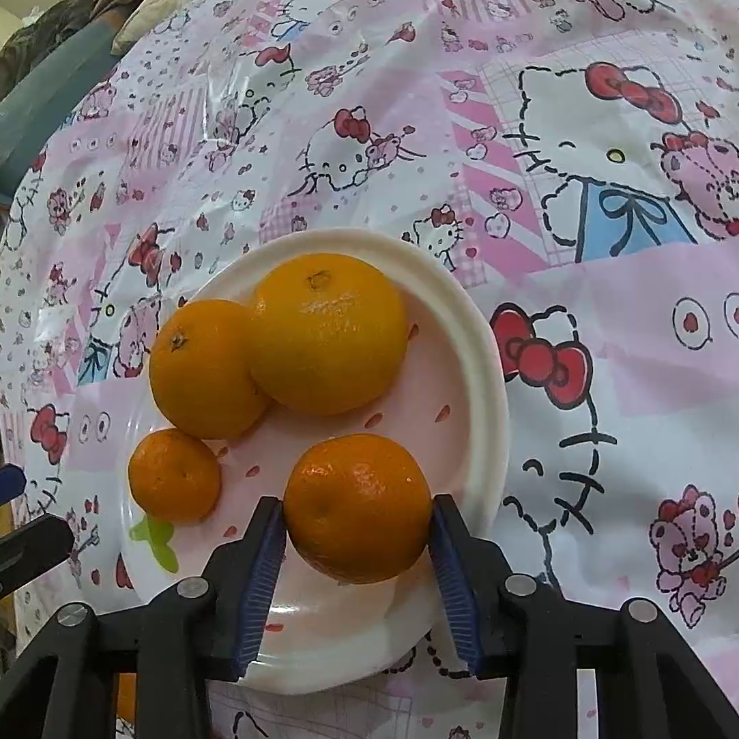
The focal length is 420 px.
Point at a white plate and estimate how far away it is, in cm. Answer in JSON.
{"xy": [329, 632], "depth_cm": 13.7}
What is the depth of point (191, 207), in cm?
25.7
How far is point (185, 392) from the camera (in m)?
0.164
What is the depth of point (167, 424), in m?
0.212
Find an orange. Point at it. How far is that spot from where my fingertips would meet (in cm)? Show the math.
Where the fingertips would meet: pixel (359, 518), depth ≈ 12.9 cm
Orange: pixel (355, 506), depth ≈ 10.2 cm
Forward = object depth − fingertip depth = 10.2 − 12.9 = -2.7 cm
Right of the fingertips ≈ -0.1 cm
Down from the fingertips ≈ -1.1 cm
Straight-line distance = √(forward² + right² + down²) = √((-2.7)² + (-0.1)² + (-1.1)²) = 2.9 cm
